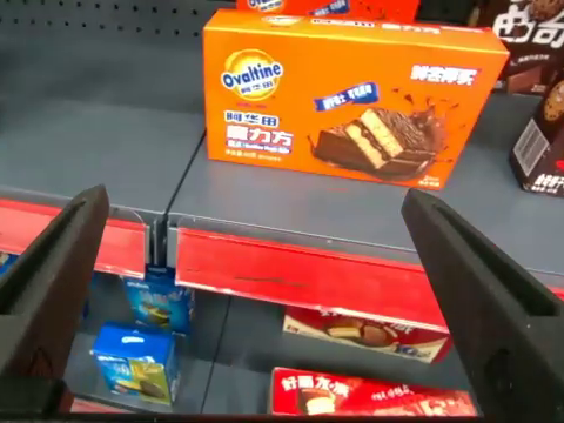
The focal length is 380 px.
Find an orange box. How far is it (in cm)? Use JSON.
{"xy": [350, 95], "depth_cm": 24.2}
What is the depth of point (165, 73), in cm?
42.2
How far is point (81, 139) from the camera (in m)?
0.324
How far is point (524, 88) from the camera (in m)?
0.374
